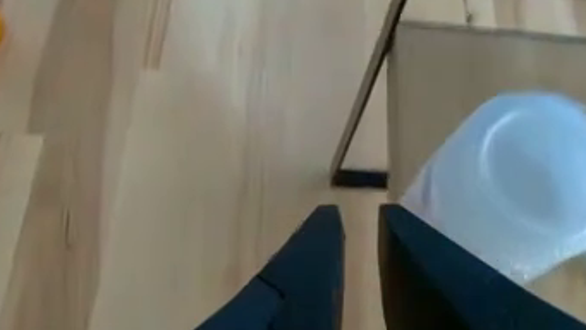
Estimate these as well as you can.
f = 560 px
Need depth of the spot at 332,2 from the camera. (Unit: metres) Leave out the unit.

0.351

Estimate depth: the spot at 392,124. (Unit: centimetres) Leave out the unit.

16.8

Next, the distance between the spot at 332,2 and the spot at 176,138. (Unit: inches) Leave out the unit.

5.2

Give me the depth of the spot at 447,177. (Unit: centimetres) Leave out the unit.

11.8

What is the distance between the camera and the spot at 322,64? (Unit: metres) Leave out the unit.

0.335

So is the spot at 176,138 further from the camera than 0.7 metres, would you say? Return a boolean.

false

